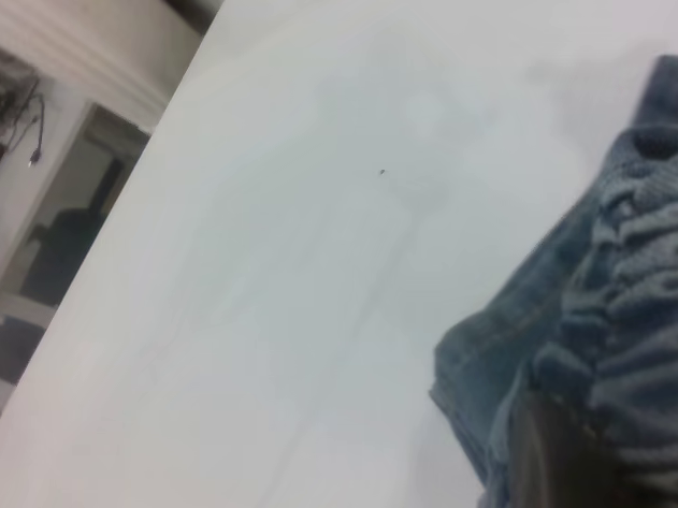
> Say which is nearer to the lens: the surface at (217, 165) or the surface at (139, 116).
Options: the surface at (217, 165) | the surface at (139, 116)
the surface at (217, 165)
> Report the depth value at the surface at (422, 170).
Options: 17 cm | 37 cm | 8 cm
37 cm
> how far away is the surface at (150, 436) from the camera in this shot
Options: 45 cm | 22 cm
45 cm
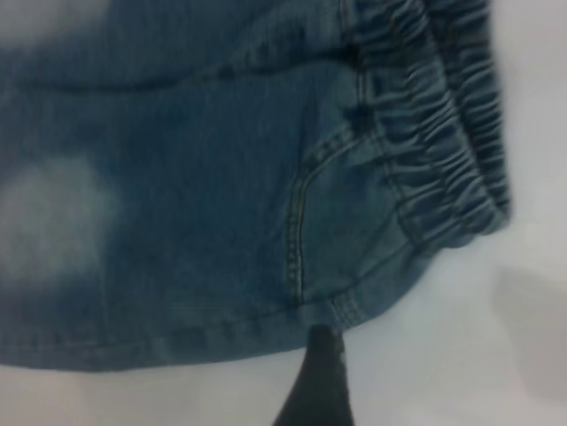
> Say which is nearer to the lens: the surface at (421, 384) or the surface at (56, 35).
Options: the surface at (56, 35) | the surface at (421, 384)
the surface at (421, 384)
> Report the depth value at the surface at (117, 177).
Options: 38 cm | 26 cm | 17 cm
38 cm
> how far away is the surface at (244, 117) from the camera in this shot
Options: 18 cm | 32 cm
32 cm
